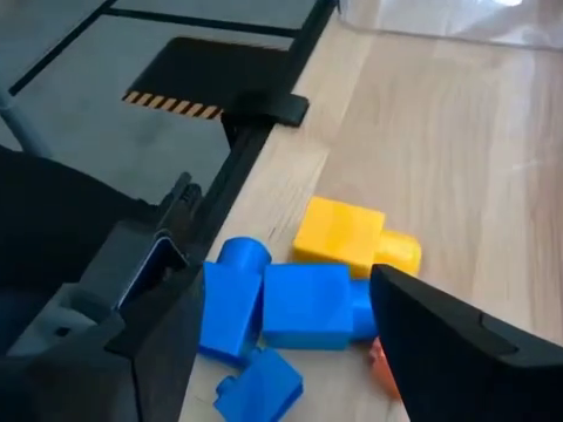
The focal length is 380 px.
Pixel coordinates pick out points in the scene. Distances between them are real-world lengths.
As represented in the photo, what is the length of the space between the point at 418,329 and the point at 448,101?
22.2 cm

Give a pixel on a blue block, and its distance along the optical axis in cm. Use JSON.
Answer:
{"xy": [306, 305], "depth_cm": 16.4}

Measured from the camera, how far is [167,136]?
127.6 cm

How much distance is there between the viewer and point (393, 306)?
3.64 inches

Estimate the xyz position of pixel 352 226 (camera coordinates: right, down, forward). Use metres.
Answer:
(0.033, 0.007, 0.181)

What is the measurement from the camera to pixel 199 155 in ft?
3.998

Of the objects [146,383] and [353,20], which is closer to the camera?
[146,383]

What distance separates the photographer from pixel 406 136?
249 millimetres

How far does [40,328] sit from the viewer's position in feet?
0.470

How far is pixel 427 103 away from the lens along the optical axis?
0.263 meters

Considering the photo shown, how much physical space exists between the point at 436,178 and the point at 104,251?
0.605 feet

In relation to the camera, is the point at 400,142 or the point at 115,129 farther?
the point at 115,129

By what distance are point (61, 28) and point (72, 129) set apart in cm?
76.0

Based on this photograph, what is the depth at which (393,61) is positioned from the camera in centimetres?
29.1

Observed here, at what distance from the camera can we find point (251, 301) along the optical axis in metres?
0.165

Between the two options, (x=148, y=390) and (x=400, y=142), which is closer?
(x=148, y=390)

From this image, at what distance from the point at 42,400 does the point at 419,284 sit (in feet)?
0.261

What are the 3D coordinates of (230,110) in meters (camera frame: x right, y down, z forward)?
(-0.036, -0.070, 0.266)
